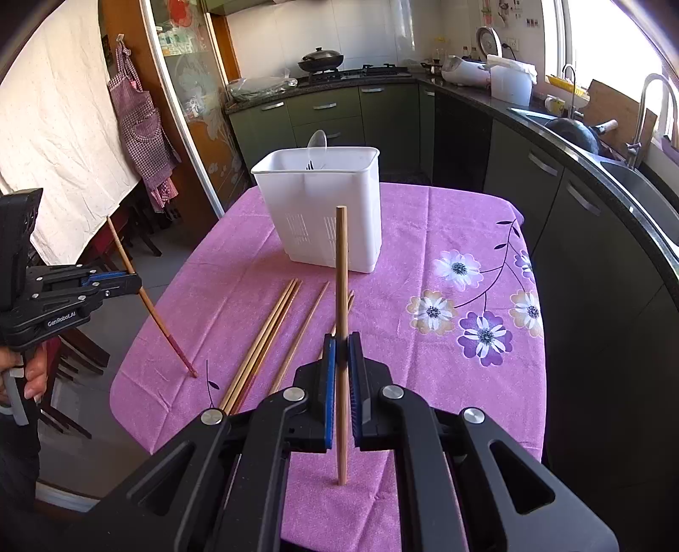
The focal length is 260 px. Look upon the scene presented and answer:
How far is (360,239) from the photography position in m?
0.307

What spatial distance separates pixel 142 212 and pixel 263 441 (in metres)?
2.614

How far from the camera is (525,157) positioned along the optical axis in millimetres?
597

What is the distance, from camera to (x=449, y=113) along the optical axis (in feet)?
3.403

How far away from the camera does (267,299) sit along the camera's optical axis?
0.354m

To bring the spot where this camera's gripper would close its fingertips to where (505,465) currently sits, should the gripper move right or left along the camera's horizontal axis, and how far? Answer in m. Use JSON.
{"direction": "right", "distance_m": 0.047}

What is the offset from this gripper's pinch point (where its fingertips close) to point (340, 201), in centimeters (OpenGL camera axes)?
(0.2, 12.0, -14.1)

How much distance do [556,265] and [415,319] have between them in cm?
61.8

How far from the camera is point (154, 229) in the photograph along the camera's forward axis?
2023 mm

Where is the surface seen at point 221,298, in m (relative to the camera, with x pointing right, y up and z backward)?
(-0.175, -0.028, -0.369)

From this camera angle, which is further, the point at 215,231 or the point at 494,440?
the point at 215,231

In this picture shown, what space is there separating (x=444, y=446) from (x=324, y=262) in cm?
31.8

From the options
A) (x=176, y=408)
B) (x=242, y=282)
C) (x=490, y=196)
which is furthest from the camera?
(x=490, y=196)

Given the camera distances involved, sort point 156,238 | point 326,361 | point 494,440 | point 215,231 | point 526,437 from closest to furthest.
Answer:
point 494,440
point 326,361
point 526,437
point 215,231
point 156,238

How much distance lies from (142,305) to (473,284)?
1.885m

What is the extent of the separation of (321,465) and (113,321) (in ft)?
6.594

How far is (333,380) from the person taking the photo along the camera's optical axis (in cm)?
8.9

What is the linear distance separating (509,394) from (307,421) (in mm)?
256

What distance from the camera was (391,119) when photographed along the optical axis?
1500 millimetres

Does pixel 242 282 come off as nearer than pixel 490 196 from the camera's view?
Yes

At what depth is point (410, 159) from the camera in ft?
5.713

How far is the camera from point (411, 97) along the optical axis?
1361 millimetres

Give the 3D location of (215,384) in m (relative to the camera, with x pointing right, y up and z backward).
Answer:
(-0.149, -0.127, -0.279)

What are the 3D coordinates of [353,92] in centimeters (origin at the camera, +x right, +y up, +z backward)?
(10.5, 119.2, -134.7)

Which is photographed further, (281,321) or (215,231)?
(215,231)

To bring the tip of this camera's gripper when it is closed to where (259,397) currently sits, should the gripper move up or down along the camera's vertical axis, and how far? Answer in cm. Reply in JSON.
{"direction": "down", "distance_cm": 9.5}

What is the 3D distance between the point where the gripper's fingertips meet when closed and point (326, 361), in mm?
32
